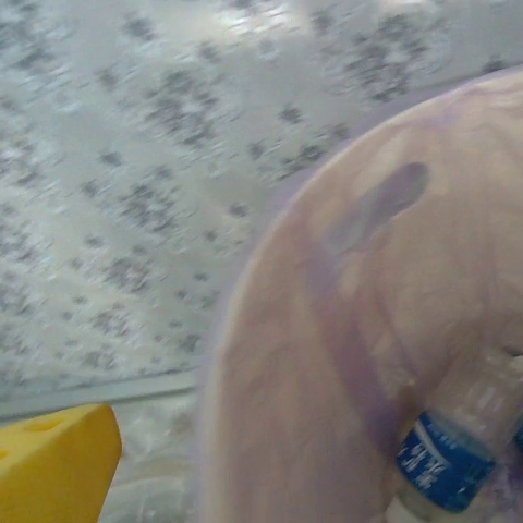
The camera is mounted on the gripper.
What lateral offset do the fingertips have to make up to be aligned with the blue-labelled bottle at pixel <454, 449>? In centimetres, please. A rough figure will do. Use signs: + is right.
10

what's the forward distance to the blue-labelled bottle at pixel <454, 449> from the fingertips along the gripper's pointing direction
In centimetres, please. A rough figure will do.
16

